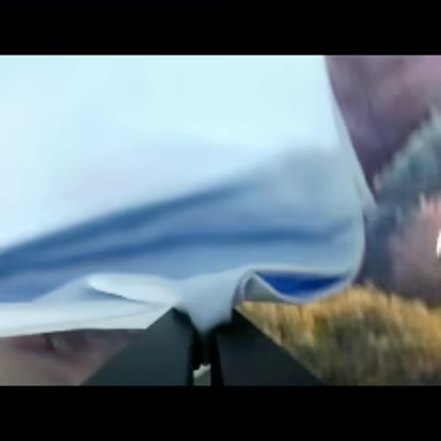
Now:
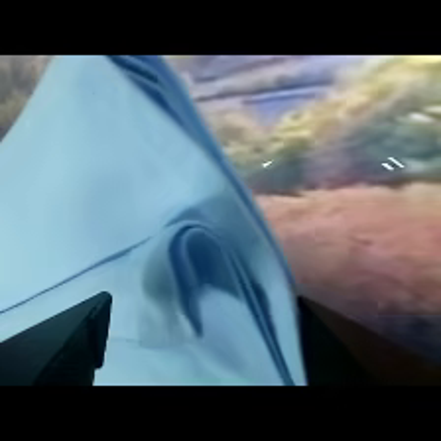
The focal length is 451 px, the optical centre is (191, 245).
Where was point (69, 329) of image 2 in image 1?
on the gripper
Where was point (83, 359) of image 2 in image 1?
on the gripper
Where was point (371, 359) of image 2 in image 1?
on the gripper
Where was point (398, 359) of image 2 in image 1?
on the gripper
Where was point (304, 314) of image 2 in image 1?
on the gripper
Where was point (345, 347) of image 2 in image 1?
on the gripper
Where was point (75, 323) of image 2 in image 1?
on the gripper
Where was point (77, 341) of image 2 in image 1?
on the gripper
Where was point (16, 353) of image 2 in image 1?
on the gripper
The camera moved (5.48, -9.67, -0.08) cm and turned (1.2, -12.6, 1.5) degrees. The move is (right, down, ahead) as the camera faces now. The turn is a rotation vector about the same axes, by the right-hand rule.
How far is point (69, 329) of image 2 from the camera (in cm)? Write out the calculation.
In image 1: it moves with the camera, so can't triangulate
Depth by eye ≈ 13.1 cm
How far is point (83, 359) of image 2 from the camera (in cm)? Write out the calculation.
In image 1: it moves with the camera, so can't triangulate
Depth by eye ≈ 14.2 cm
